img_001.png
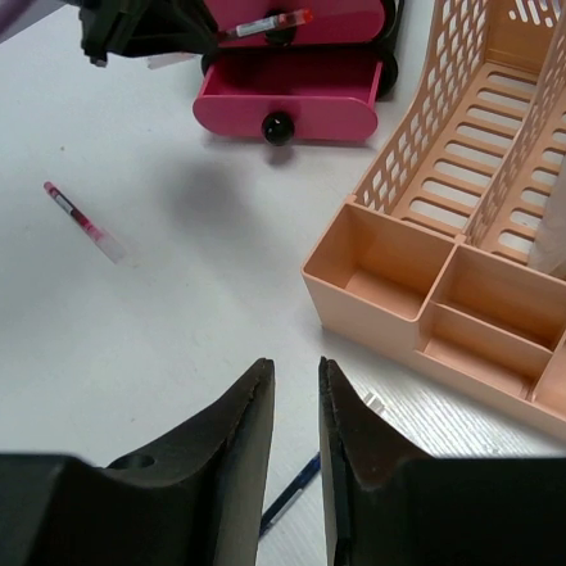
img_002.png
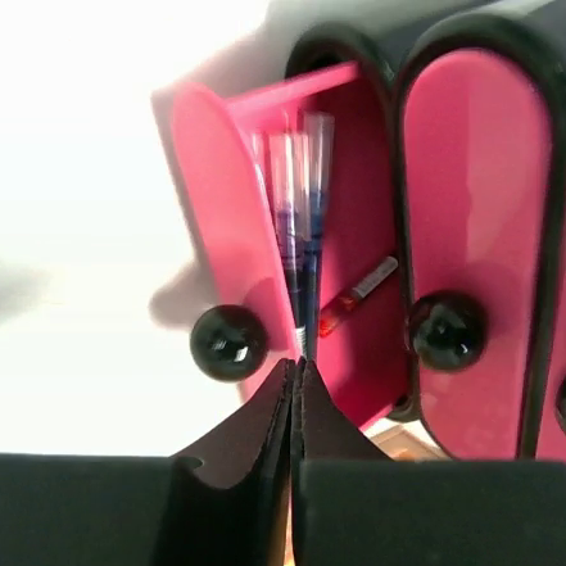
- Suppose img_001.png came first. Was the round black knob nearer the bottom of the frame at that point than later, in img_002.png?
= no
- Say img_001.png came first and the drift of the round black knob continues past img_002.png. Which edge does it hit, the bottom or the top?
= the bottom
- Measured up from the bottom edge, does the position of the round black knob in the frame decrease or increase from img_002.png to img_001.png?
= increase
